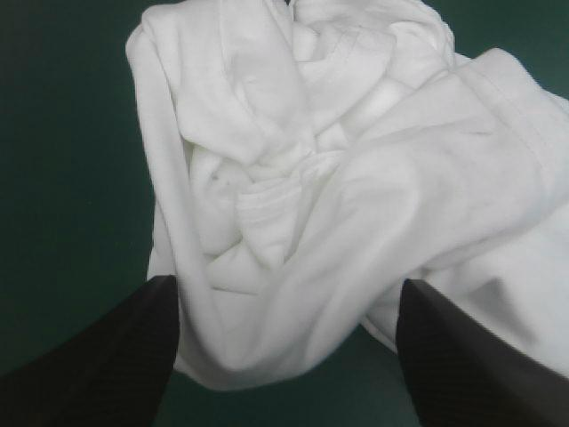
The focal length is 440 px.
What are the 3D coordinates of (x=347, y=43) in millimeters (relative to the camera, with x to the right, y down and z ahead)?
(25, -58, 172)

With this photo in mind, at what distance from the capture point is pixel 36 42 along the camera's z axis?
0.33m

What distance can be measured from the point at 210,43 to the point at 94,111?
0.560 feet

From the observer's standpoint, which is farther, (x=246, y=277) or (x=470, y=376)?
(x=246, y=277)

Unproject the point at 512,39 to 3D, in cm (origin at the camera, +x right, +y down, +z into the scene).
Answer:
(11.5, -7.7, 22.2)

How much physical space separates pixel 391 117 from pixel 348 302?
0.238ft

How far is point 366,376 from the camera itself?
221 mm

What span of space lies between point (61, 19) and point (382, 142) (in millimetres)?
291

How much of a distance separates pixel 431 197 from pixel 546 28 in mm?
137

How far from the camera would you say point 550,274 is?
0.15 m

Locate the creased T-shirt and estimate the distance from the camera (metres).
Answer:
(301,168), 0.157 metres

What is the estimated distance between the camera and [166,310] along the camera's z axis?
10.9 cm

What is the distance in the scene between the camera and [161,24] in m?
0.16

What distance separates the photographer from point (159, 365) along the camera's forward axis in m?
0.11

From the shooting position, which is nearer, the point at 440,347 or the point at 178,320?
the point at 440,347

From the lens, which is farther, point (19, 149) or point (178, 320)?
point (19, 149)

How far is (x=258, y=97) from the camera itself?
15.6 cm

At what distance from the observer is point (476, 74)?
172 mm
